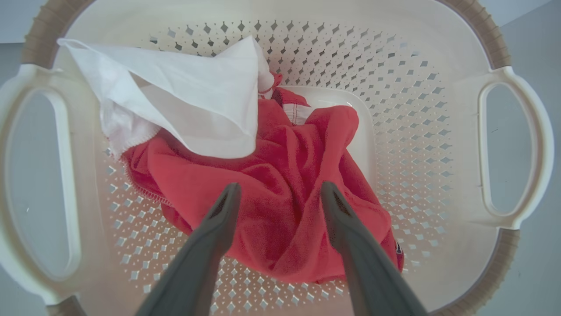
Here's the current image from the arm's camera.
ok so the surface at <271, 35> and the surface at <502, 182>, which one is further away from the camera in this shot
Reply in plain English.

The surface at <502, 182> is the farther one.

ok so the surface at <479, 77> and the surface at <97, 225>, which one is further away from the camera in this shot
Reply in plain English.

The surface at <97, 225> is the farther one.

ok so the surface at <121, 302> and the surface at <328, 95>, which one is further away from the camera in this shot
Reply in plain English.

The surface at <328, 95> is the farther one.

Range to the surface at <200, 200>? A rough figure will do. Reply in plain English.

The depth is 0.13 m.

